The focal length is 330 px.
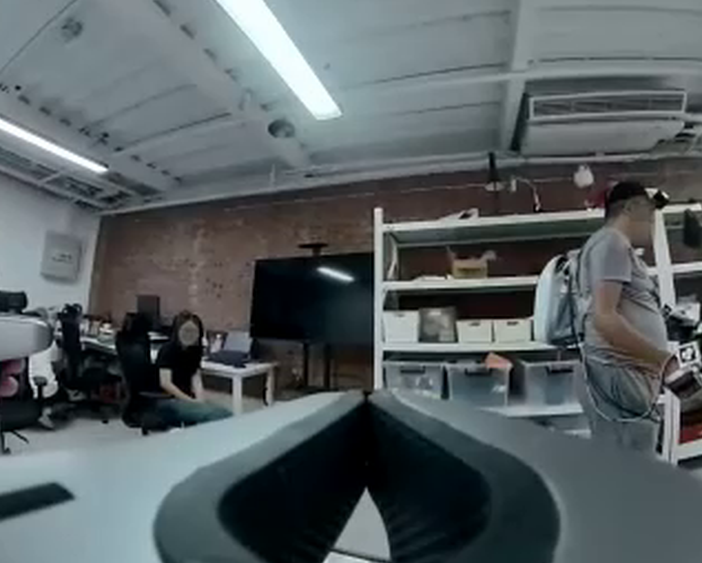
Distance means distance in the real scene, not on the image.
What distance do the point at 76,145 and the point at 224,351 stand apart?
256.5cm

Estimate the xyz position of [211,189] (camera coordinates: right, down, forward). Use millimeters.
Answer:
(-1655, -1045, 3671)

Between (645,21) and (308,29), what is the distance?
6.868 feet

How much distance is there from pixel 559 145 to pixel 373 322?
2.067 m

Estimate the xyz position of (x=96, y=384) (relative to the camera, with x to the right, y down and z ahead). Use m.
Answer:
(-2.619, 1.134, 3.005)

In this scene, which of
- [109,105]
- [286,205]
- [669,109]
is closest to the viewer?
[669,109]

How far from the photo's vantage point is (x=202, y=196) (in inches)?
144.45

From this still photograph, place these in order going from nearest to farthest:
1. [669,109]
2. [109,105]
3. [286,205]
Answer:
[669,109], [109,105], [286,205]

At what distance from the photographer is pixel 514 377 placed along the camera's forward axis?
2103 millimetres

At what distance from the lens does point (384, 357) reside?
91.32 inches

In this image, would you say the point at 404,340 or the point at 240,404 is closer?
the point at 404,340

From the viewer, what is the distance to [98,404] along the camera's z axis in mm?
3108

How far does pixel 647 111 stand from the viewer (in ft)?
5.374

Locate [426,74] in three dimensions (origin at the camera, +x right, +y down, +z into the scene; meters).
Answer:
(0.519, -1.434, 1.999)

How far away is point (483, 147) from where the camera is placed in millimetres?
2820

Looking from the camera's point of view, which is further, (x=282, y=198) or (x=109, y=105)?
(x=282, y=198)

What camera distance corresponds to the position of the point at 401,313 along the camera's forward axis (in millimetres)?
2215

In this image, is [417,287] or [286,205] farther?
[286,205]

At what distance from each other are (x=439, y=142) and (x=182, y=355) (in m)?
2.861

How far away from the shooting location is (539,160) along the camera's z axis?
2437 millimetres

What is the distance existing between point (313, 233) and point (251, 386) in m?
1.631

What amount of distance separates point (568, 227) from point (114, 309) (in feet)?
17.103

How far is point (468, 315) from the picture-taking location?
2.609 m
